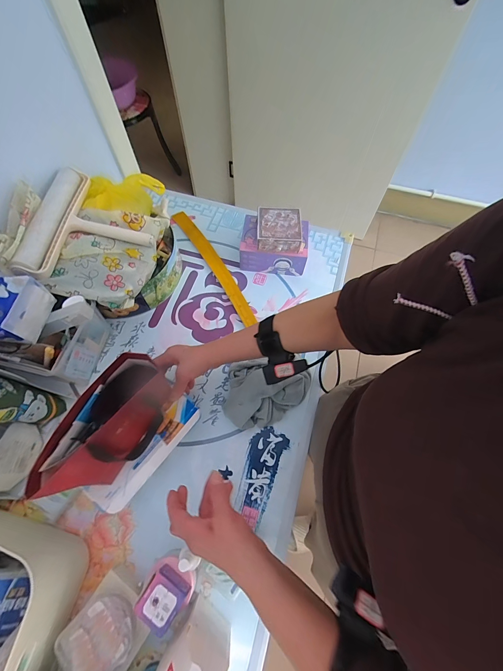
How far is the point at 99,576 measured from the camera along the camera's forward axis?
0.425m

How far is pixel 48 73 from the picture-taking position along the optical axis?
56.0 cm

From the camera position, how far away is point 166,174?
1.579 metres

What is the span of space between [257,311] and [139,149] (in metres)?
1.347

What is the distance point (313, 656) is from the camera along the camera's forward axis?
0.243 m

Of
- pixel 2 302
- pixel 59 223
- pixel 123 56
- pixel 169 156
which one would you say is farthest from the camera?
pixel 169 156

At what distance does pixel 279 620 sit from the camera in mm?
257

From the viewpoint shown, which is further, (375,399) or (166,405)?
(166,405)

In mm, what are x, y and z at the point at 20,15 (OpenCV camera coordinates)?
(-392, -542, 489)

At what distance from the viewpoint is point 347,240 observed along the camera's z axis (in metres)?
0.701

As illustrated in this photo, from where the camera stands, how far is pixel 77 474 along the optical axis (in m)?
0.350

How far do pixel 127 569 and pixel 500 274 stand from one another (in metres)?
0.573

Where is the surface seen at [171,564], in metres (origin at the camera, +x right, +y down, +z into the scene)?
(-0.110, 0.313, 0.393)

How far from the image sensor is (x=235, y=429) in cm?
51.8

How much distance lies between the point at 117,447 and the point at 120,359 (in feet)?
0.418

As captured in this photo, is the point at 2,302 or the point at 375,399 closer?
the point at 375,399

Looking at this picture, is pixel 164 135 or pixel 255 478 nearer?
pixel 255 478

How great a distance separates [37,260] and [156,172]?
133.1cm

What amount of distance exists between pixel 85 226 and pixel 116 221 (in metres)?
0.057

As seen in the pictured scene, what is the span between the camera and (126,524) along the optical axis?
45.6 centimetres

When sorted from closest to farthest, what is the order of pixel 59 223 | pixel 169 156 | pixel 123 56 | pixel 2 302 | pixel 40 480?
1. pixel 40 480
2. pixel 2 302
3. pixel 59 223
4. pixel 123 56
5. pixel 169 156

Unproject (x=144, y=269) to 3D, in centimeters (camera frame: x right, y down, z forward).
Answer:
(-20.4, -12.5, 54.9)

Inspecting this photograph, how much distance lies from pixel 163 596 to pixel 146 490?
5.94 inches
